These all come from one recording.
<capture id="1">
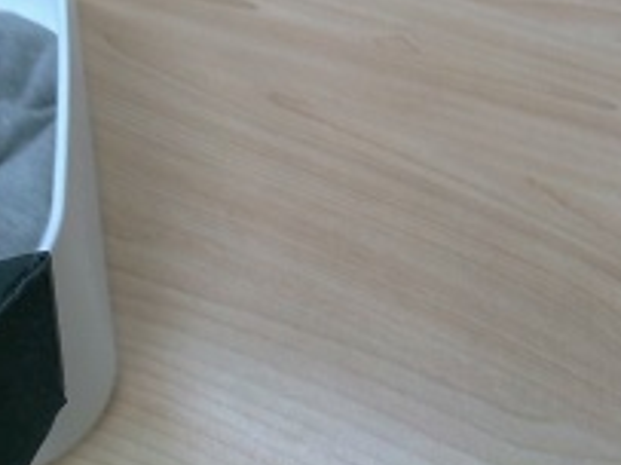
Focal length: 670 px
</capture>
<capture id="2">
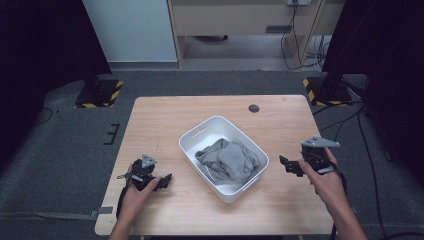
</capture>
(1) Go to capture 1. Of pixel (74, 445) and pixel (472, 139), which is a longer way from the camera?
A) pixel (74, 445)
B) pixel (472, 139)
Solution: B
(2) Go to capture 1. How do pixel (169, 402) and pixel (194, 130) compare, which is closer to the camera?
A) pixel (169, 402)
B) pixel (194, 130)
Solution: A
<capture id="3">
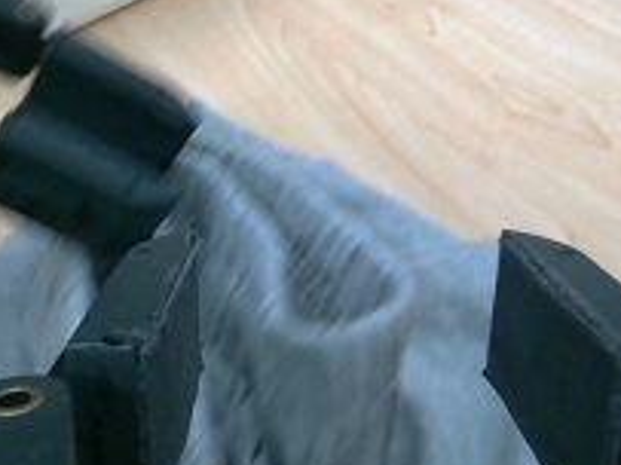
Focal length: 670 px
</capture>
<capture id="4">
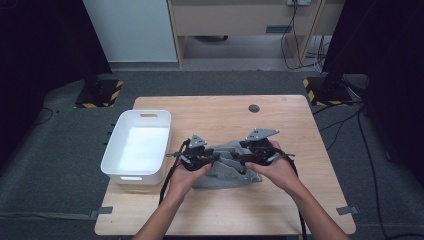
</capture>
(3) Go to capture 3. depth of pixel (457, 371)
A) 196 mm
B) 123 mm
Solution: A
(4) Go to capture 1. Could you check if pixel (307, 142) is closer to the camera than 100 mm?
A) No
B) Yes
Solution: A
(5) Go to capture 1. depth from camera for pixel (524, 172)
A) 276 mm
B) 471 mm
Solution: A
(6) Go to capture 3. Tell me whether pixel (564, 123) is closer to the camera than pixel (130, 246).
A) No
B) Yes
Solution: A
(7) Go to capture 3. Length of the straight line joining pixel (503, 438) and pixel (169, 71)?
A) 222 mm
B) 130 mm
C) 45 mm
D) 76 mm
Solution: A
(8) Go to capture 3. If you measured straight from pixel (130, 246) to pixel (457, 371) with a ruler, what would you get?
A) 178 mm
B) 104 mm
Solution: B
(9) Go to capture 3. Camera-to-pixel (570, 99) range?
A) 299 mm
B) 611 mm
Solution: A
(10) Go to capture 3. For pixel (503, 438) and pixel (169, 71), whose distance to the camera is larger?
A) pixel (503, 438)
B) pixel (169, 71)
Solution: B
